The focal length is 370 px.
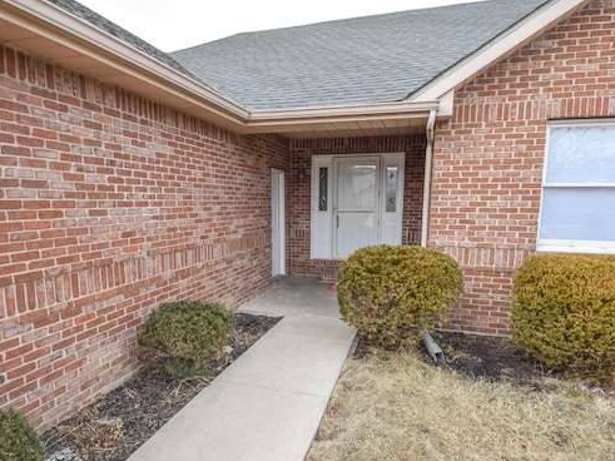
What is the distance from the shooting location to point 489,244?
4.57 metres

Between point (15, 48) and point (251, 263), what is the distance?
14.0 feet

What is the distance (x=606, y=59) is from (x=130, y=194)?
512 cm

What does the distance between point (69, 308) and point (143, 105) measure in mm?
2012

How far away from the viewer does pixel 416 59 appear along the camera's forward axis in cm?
577

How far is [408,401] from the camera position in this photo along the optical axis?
3109 millimetres

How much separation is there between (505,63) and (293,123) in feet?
8.35

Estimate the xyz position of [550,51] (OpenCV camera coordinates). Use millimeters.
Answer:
(2660, -1951, 4225)

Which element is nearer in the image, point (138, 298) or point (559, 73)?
point (138, 298)

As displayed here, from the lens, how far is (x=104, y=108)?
3135mm

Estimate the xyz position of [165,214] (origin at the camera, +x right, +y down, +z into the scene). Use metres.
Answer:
(-1.53, -0.16, 3.94)

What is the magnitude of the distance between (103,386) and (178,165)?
2.36 metres

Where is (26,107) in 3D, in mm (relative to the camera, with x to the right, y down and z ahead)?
(-1922, -841, 2496)

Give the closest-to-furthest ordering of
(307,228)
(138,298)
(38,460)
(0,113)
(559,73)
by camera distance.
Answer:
1. (38,460)
2. (0,113)
3. (138,298)
4. (559,73)
5. (307,228)

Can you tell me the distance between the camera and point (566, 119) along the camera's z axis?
169 inches

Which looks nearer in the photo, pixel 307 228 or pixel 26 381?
pixel 26 381

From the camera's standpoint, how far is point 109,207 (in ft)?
10.4

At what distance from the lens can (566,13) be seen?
3943 millimetres

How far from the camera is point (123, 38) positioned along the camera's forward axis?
11.5 ft

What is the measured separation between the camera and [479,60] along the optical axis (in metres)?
4.08

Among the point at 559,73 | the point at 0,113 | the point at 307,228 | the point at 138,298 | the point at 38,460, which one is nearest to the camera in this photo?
the point at 38,460

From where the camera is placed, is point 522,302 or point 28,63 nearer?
point 28,63

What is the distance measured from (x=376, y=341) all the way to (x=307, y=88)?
3.67 m
